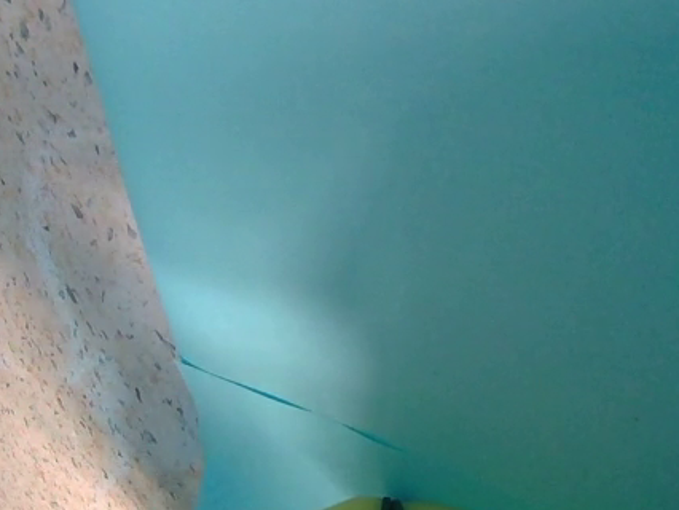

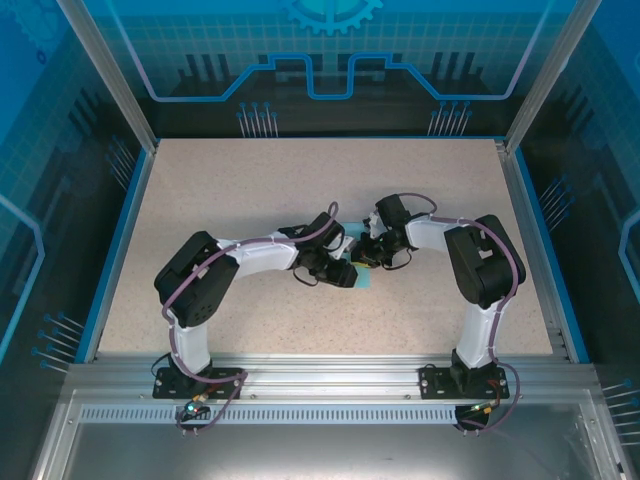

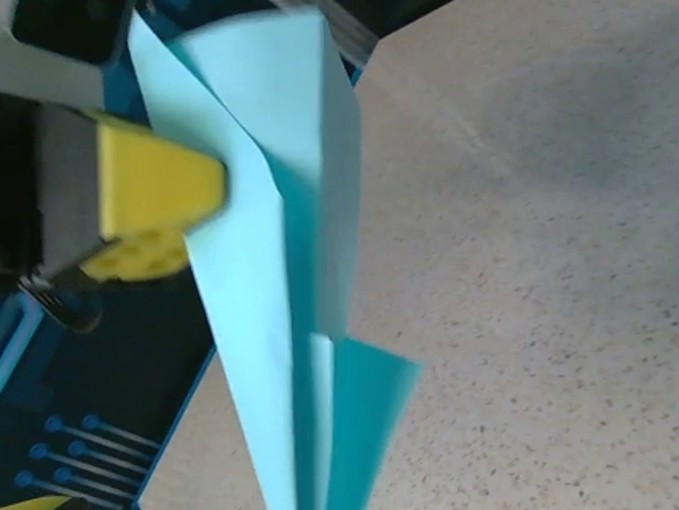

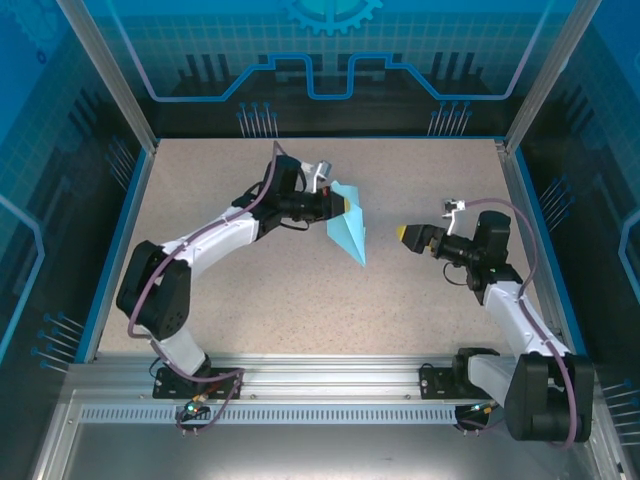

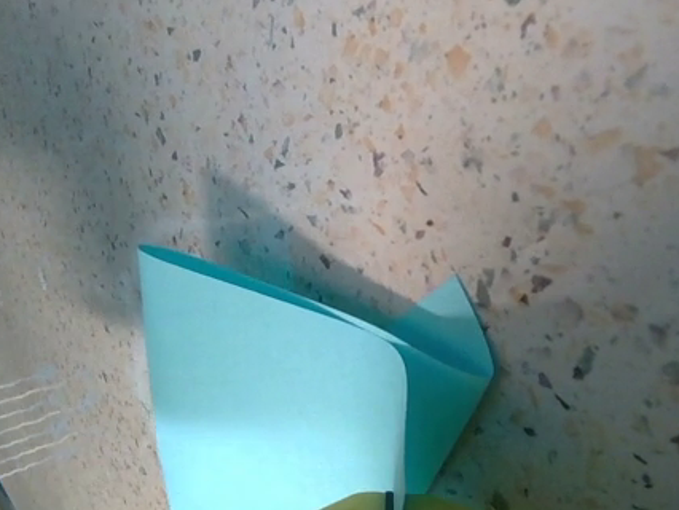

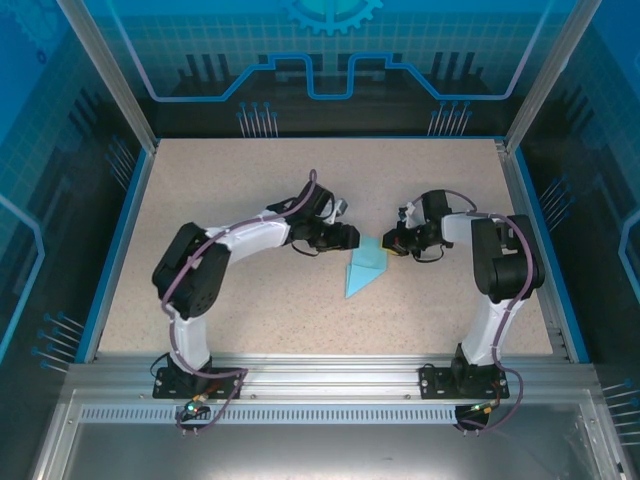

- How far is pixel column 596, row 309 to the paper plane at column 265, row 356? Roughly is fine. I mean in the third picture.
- Estimated: 0.22 m.
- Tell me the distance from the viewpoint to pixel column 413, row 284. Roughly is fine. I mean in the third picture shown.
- It's about 0.50 m away.
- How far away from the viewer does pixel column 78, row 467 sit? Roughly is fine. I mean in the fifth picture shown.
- Pixel column 78, row 467 sits about 0.32 m away.
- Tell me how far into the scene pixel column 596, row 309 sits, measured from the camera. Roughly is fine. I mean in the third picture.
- The camera is 0.33 m from pixel column 596, row 309.
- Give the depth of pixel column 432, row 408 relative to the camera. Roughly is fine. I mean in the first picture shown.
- It's 0.08 m away.
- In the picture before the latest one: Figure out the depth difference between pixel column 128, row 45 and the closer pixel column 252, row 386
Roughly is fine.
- Something like 0.03 m.
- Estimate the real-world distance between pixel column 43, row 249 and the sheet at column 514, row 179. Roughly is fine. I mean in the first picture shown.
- Roughly 0.13 m in a straight line.
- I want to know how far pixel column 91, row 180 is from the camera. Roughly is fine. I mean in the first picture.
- I'd estimate 0.13 m.
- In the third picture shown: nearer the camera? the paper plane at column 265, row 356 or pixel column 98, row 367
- It's the paper plane at column 265, row 356.
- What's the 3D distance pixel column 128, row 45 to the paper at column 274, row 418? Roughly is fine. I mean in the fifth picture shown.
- The distance is about 0.10 m.
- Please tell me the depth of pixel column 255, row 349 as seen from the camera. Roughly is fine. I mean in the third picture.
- Estimated at 0.19 m.
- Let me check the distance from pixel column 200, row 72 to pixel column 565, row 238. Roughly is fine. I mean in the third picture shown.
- It's about 0.26 m.
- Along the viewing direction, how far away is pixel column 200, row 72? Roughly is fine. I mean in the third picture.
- Somewhere near 0.21 m.
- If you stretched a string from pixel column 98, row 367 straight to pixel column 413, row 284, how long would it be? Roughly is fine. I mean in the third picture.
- Looks like 0.50 m.
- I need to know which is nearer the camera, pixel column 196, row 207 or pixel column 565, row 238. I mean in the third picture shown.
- Pixel column 196, row 207 is in front.
